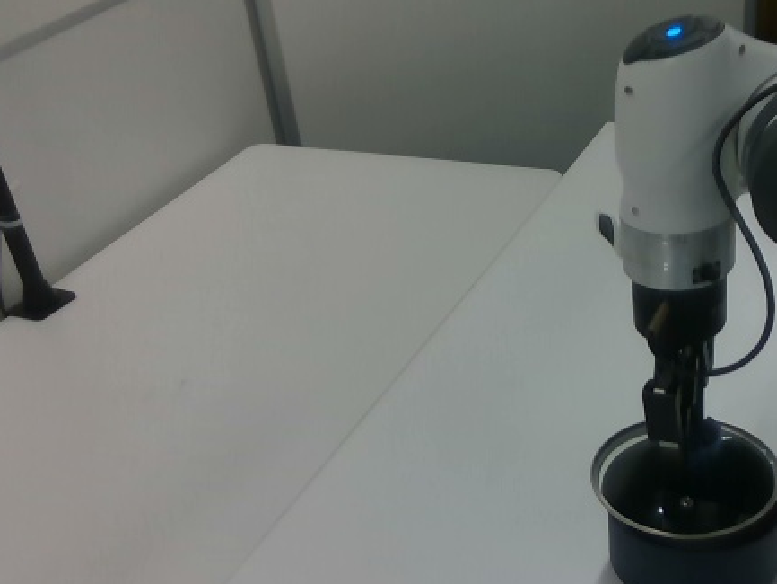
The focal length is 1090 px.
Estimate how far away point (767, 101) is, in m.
0.736
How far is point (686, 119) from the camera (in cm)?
73.7
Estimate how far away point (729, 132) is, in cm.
75.8
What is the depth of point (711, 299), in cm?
83.2
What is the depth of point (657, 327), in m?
0.847
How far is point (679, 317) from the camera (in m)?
0.834
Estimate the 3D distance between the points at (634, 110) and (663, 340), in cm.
18.5
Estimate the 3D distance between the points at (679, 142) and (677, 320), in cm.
14.5
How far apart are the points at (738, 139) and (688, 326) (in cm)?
14.6
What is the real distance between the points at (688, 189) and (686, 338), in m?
0.126
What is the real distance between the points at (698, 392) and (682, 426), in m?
0.071
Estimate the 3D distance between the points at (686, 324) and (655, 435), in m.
0.099
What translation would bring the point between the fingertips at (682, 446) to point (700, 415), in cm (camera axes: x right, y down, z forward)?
1.7, -2.7, 0.7
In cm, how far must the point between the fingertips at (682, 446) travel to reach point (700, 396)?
4.6
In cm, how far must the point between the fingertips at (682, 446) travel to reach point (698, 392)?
4.9
